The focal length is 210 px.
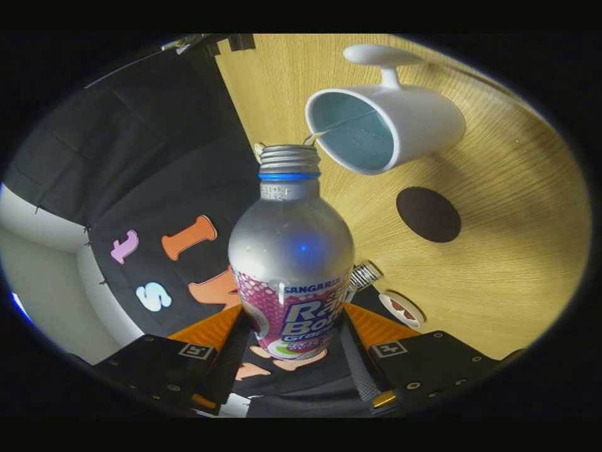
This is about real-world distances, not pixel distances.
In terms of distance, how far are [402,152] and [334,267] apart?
77 mm

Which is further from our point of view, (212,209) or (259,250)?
(212,209)

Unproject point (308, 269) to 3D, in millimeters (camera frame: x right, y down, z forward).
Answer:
(3, 21, 85)

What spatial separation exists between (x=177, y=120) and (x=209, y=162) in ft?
0.881

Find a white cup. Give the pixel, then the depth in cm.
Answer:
(413, 120), 8.4 cm

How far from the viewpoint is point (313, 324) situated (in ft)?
0.331

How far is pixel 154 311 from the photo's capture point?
2.116 feet

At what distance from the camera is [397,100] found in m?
0.082

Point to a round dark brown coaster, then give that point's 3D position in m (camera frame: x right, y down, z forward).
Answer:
[427,214], at (0.138, -0.016, 0.194)

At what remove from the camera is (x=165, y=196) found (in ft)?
2.386

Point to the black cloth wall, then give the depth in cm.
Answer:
(150, 157), 63.1 cm

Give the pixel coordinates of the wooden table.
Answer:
[507, 264]

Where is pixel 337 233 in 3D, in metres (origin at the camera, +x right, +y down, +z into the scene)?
(0.017, 0.004, 0.094)

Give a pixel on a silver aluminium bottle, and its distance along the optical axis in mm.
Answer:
(291, 252), 84 mm

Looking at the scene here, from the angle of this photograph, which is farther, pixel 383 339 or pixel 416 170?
pixel 416 170

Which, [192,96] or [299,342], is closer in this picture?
[299,342]

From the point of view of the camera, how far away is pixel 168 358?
55mm

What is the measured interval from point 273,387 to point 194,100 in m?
1.368

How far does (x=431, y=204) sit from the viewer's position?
0.180 m

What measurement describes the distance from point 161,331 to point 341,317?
93.3 centimetres

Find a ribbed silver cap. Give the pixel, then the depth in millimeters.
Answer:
(364,275), 459 millimeters

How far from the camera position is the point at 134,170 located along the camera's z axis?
622 mm

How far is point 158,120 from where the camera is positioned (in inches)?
19.94
